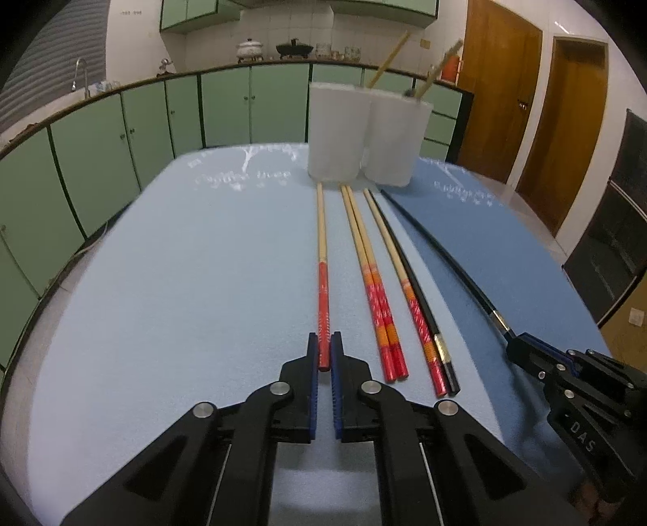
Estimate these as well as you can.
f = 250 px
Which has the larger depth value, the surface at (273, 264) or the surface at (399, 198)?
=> It would be the surface at (399, 198).
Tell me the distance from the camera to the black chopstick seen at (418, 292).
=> 17.3 centimeters from the camera.
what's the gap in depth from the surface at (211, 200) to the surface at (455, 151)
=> 130.2 centimeters farther.
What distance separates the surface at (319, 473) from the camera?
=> It's about 9.0 centimeters away.
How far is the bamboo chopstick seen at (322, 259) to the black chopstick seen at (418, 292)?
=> Close to 7.7 centimeters.
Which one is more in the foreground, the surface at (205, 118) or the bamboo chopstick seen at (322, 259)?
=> Closer: the bamboo chopstick seen at (322, 259)
